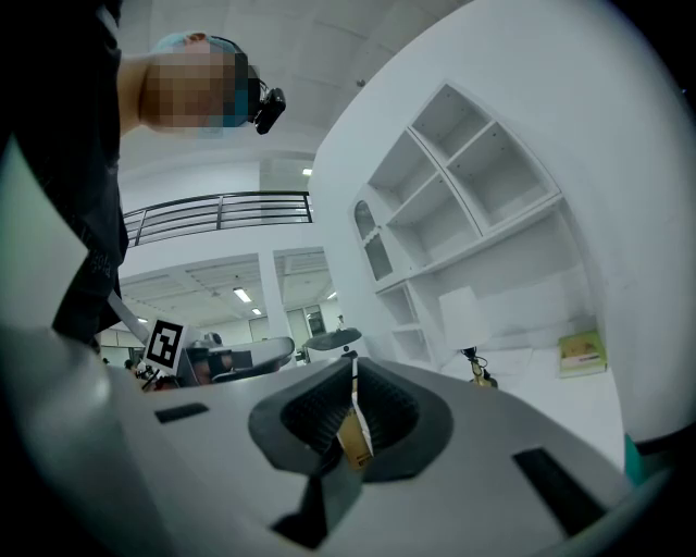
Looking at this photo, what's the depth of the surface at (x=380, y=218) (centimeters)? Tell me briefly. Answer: From the lens, the surface at (x=380, y=218) is about 87.6 centimeters away.
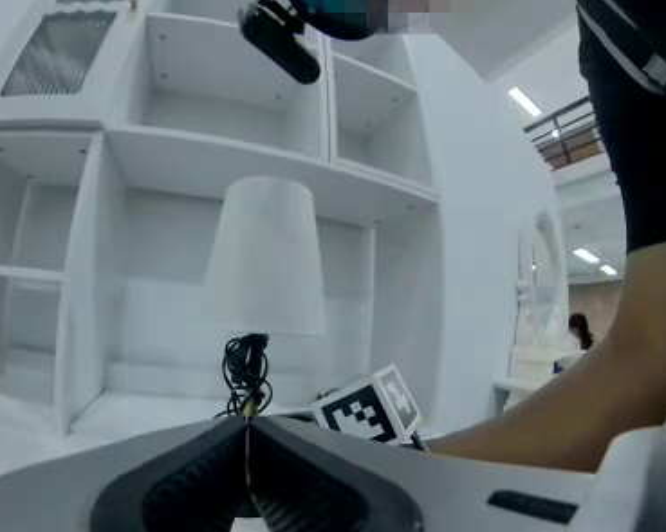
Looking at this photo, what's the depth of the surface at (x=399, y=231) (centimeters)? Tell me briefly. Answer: From the lens, the surface at (x=399, y=231) is about 73.8 centimeters away.
